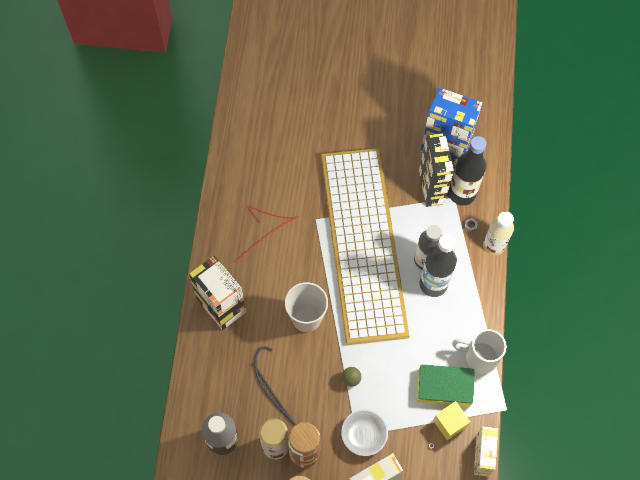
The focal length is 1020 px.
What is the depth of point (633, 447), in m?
2.931
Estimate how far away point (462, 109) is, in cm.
207.7
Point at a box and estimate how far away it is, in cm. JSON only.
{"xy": [218, 292], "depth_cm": 195.4}
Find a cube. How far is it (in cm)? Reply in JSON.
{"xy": [451, 420], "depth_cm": 196.5}
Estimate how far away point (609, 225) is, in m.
3.197
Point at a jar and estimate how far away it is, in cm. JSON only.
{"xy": [304, 444], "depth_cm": 184.7}
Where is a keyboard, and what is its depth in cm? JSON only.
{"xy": [364, 247], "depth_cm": 213.7}
